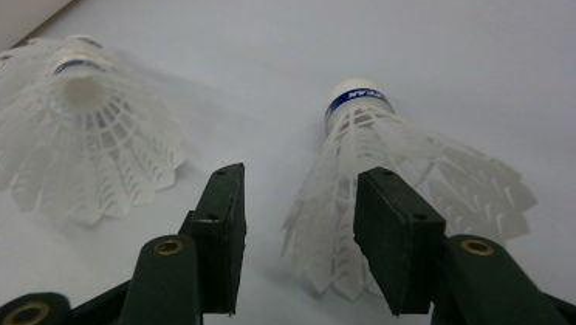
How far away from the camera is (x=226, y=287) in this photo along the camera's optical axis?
0.244 feet

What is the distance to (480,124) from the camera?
5.70 inches

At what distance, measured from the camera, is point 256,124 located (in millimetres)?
157

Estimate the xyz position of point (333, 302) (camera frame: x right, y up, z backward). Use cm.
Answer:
(1.5, -4.7, -11.3)

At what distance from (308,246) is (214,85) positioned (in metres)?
0.099

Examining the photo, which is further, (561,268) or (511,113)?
(511,113)

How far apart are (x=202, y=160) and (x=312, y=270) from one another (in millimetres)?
69

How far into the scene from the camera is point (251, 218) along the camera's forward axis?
13.2 cm

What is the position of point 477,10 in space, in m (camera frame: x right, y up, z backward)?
(0.100, 0.081, -0.184)

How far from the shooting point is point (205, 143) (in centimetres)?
15.4

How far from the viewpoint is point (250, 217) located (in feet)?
0.433

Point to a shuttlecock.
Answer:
(339, 169)

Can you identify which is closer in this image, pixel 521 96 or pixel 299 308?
pixel 299 308

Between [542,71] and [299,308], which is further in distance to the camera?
[542,71]

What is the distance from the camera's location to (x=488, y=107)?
149 millimetres

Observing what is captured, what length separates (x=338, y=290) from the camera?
0.114 metres

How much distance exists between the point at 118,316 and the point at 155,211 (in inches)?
3.05

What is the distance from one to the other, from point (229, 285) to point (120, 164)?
0.104 m
